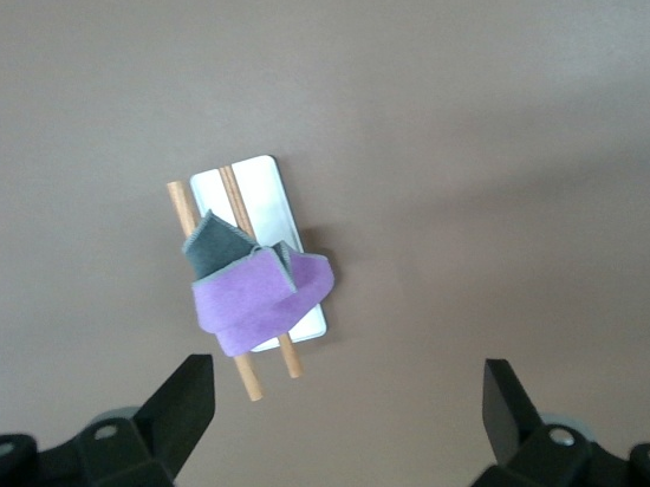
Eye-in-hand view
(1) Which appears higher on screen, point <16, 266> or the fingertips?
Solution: point <16, 266>
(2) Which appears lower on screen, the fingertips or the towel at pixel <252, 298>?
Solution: the fingertips
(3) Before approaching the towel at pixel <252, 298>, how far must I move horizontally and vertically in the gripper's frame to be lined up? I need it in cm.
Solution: 11.4 cm to the left; 5.1 cm down
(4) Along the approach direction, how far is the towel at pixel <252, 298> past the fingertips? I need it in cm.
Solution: 28.2 cm
